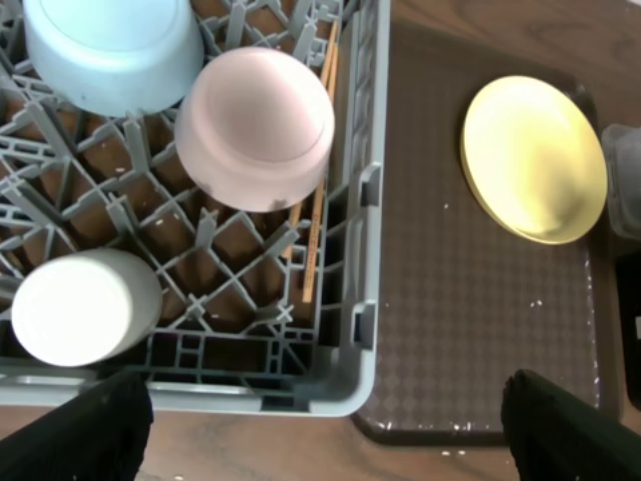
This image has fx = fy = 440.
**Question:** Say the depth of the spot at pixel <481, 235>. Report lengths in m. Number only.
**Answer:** 0.429

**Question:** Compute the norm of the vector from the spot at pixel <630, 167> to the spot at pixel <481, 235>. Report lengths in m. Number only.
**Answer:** 0.220

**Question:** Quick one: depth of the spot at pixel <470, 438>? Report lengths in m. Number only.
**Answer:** 0.381

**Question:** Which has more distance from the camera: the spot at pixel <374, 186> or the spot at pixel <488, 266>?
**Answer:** spot at pixel <488, 266>

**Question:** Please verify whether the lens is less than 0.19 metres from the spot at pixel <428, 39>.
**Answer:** No

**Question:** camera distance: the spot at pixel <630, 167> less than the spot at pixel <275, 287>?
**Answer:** No

